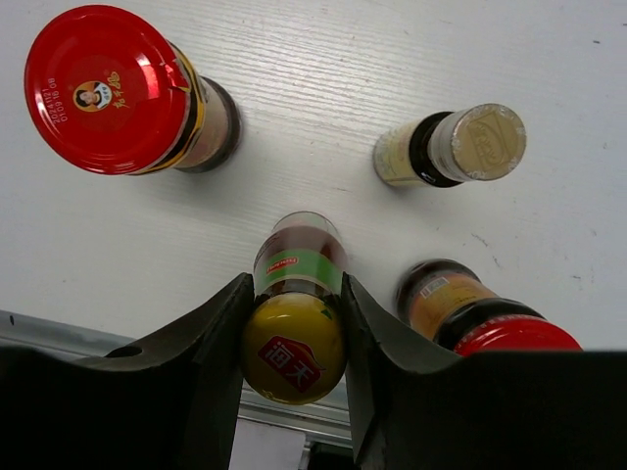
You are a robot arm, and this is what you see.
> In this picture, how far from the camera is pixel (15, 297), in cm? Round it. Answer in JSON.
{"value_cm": 31}
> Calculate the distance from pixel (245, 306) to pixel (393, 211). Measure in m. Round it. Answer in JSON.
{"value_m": 0.20}
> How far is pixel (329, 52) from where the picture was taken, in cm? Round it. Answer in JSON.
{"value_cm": 27}
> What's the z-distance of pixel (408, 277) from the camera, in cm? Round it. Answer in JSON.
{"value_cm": 29}
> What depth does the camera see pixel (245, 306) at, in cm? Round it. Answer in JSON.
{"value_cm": 12}
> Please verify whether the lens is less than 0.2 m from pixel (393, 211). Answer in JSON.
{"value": false}
